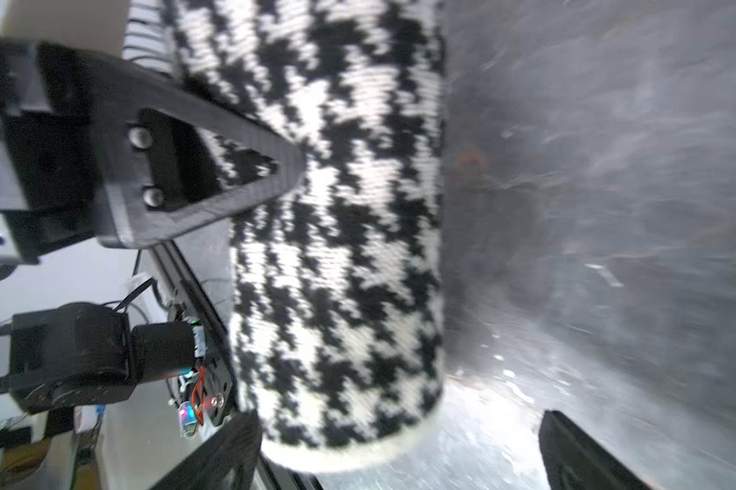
Question: would 0.13 m of forward travel leave the gripper short of the cloth at 332,69
[A] Yes
[B] No
Answer: [B] No

Question: What is the vertical displacement of the cloth at 332,69 from the gripper axis in the tool frame?
[A] up 0.098 m
[B] down 0.098 m
Answer: [A] up 0.098 m

Question: Does the end effector have to travel left to line up with the cloth at 332,69?
[A] No
[B] Yes
Answer: [B] Yes

